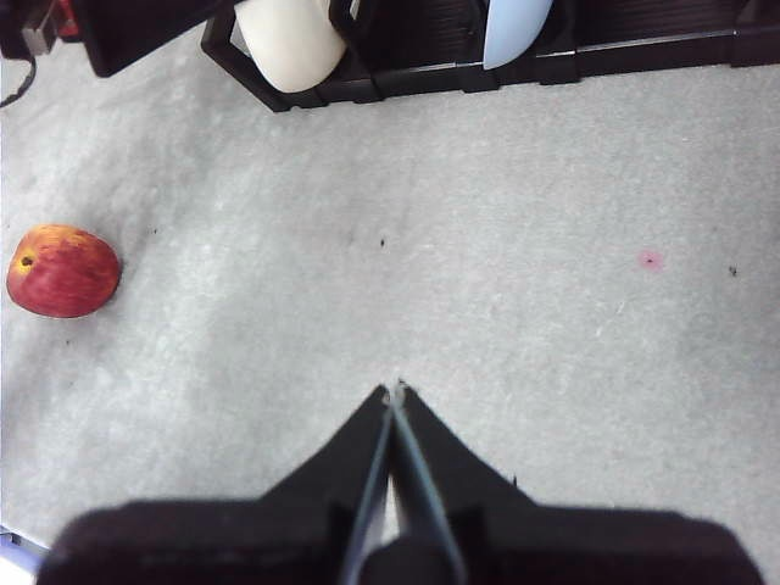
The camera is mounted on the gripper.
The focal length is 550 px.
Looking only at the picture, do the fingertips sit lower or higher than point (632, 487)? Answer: higher
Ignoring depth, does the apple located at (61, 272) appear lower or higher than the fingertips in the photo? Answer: higher
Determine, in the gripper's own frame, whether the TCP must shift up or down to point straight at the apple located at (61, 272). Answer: down
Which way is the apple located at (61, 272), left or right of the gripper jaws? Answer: left
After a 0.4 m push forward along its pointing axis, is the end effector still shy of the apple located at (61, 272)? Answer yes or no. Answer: no
